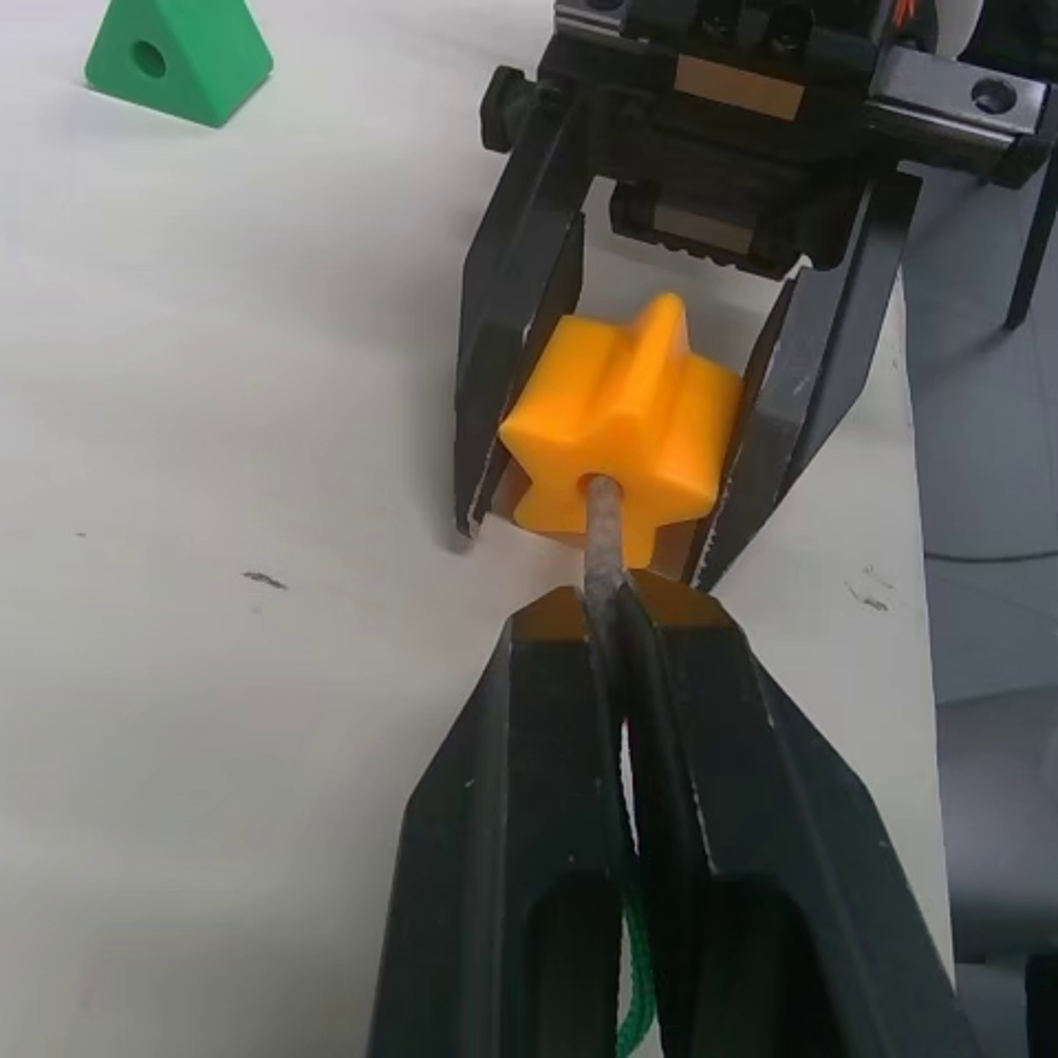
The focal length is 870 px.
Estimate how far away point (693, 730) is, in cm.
6.8
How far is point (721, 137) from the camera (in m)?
0.14
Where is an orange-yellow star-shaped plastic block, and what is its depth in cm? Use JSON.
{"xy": [618, 402], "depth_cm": 11.9}
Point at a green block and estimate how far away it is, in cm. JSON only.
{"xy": [190, 60], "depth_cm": 17.7}
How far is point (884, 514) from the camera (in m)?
0.15
